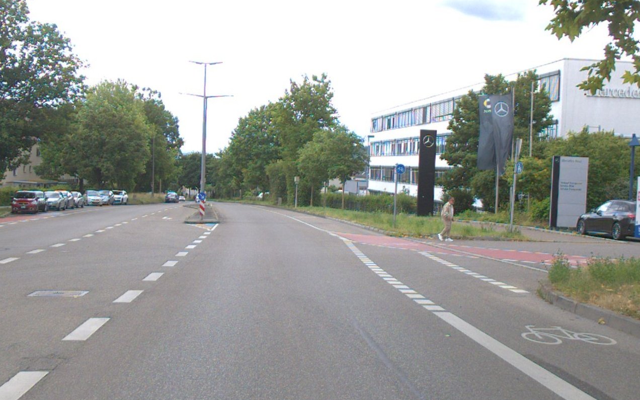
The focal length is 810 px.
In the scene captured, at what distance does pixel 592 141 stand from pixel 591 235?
10174 millimetres

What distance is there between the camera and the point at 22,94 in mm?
56155

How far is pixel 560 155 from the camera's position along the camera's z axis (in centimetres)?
3687

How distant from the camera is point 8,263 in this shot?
16649 millimetres

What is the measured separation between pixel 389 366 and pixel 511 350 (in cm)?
153

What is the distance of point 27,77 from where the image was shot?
5452 centimetres

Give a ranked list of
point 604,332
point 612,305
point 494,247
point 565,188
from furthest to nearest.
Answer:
point 565,188
point 494,247
point 612,305
point 604,332

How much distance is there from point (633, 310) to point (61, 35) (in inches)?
2065

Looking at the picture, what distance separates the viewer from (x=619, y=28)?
32.3 ft

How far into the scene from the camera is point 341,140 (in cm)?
5905

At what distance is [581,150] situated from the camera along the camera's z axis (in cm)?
3903

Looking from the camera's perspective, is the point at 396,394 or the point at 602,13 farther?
the point at 602,13

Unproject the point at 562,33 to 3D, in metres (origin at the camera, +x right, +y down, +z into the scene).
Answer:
(2.91, -1.91, 9.95)

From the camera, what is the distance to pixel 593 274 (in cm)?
1349

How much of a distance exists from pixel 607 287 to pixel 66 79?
160 feet

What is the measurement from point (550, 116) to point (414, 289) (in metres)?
49.2

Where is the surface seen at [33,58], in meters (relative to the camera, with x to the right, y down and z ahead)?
(-19.42, -9.16, 54.11)

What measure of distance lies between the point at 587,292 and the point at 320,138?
5598cm

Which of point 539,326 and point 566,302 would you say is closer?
point 539,326

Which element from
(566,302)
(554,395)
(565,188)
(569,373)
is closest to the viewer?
(554,395)

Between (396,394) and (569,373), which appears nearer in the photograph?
(396,394)

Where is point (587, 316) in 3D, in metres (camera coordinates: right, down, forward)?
(3.43, 1.43, 10.66)

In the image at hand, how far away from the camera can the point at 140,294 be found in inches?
480
